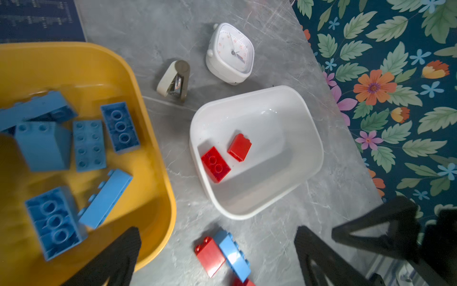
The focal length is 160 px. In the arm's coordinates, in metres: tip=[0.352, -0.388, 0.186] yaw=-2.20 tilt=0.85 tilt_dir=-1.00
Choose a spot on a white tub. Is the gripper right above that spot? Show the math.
White tub: at (309, 118)
Where the gripper would land: (180, 211)
Gap right in the image: about 0.226 m
Gap up in the image: about 0.156 m
Image right, in the arm's axes = (cos(yaw), sin(yaw)) = (cos(-2.20), sin(-2.20)) = (-0.589, -0.808)
Image up, in the arm's axes = (-sin(yaw), cos(yaw)) = (0.808, -0.589)
Move = gap right * image right + gap up * image up = 0.226 * (-0.589, -0.808) + 0.156 * (0.808, -0.589) = (-0.007, -0.274) m
New position = tip + move = (0.352, -0.388) + (-0.007, -0.274) = (0.345, -0.662) m
Length of the move = sqrt((-0.007)^2 + (-0.274)^2) = 0.274 m
Lined up (within 0.02 m)? 0.274 >= 0.02, so no
